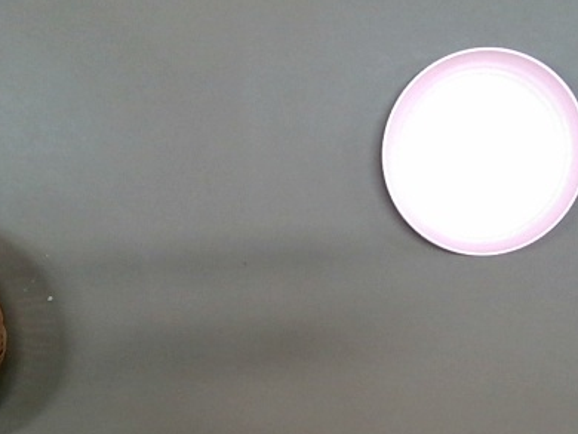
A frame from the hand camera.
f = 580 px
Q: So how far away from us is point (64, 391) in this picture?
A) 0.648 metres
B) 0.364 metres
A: A)
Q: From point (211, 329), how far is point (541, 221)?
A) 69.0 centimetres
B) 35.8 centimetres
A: B)
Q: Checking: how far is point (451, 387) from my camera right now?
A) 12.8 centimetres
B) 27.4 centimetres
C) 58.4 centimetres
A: C)
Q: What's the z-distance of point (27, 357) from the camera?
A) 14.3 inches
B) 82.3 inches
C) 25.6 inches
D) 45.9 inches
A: C)
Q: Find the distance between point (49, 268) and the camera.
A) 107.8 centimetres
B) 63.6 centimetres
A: B)
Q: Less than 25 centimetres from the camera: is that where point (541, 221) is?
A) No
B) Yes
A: A)
